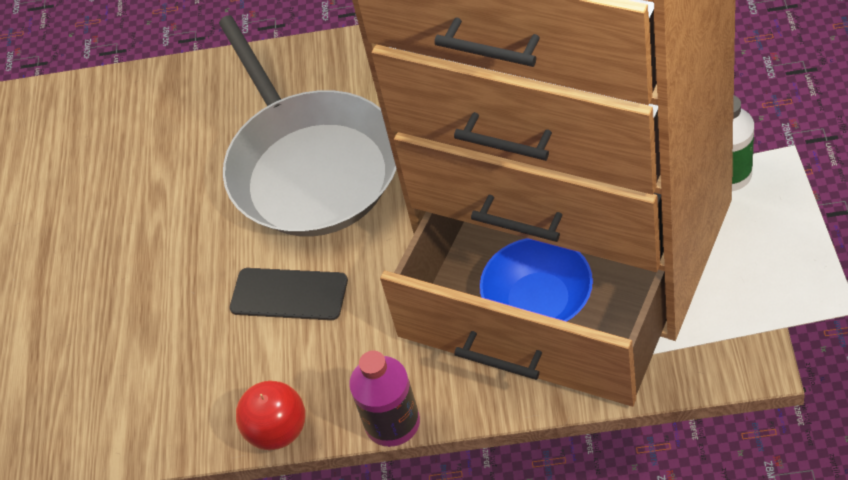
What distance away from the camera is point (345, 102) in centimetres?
209.3

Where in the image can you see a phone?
[289,293]

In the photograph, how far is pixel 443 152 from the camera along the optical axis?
5.549 ft

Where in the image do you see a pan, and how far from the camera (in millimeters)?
(305, 155), 2087 millimeters

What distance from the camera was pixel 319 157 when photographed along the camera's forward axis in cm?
208.1

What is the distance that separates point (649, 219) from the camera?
1631 mm

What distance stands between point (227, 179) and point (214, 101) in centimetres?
19.1

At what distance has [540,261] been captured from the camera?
1.90 m

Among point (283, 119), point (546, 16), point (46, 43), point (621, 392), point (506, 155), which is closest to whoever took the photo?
point (546, 16)

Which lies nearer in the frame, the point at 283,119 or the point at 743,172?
the point at 743,172

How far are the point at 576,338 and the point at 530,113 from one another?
27.9 centimetres

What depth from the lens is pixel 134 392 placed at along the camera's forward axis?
1.91 metres

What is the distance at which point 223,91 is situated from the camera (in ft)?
7.18

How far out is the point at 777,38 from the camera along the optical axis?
307.9cm

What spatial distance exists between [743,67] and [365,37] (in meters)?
1.61

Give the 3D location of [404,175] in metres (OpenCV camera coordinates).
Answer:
(-0.023, -0.074, 1.762)

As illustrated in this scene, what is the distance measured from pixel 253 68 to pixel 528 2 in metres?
0.77

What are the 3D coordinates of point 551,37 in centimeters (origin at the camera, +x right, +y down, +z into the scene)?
(12.2, -19.3, 145.9)

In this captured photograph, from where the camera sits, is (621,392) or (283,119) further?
(283,119)
